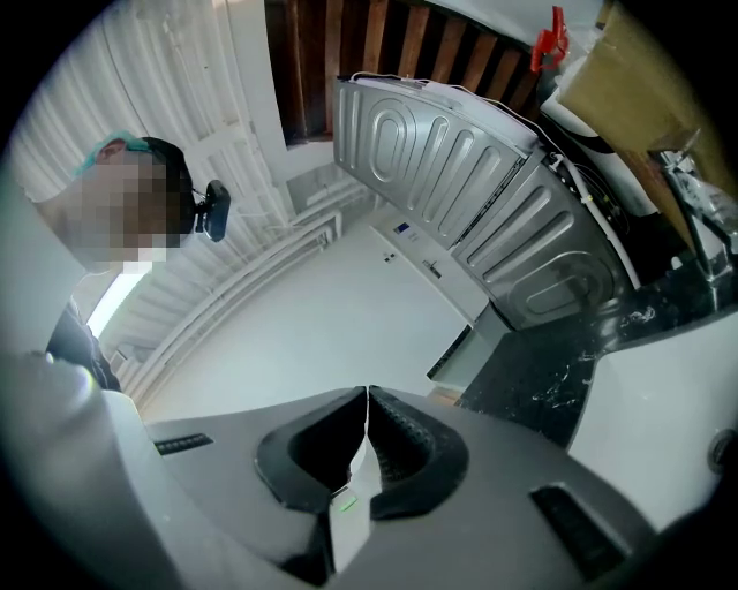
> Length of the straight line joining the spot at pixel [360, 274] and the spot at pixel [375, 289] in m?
0.28 m
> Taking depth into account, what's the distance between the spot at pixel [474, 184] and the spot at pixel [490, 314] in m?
2.17 m
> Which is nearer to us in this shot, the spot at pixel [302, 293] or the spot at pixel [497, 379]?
the spot at pixel [497, 379]
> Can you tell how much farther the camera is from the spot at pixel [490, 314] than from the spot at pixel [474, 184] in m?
1.63 m
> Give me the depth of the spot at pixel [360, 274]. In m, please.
2.24 m
